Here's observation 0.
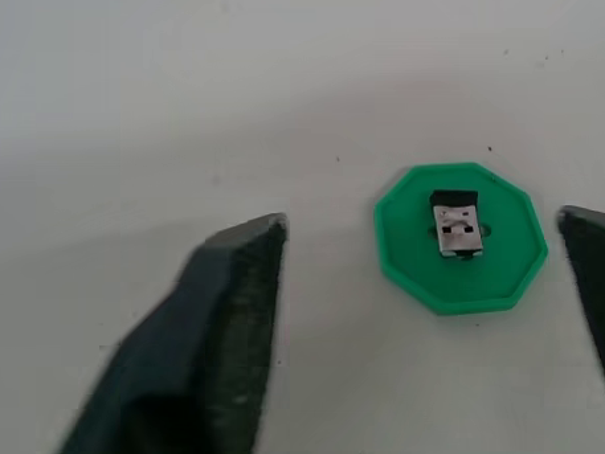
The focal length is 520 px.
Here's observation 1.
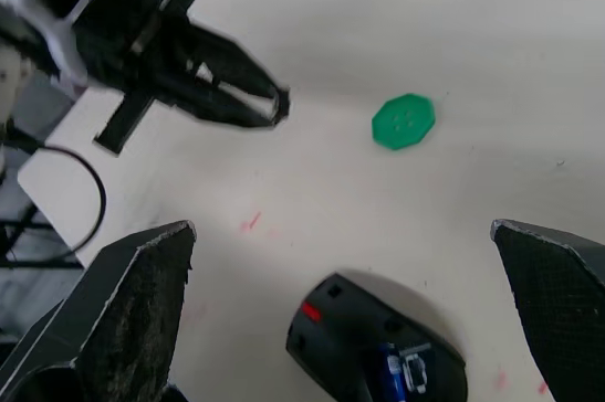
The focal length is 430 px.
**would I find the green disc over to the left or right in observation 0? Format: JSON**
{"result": "right"}

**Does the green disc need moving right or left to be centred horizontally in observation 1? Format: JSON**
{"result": "left"}

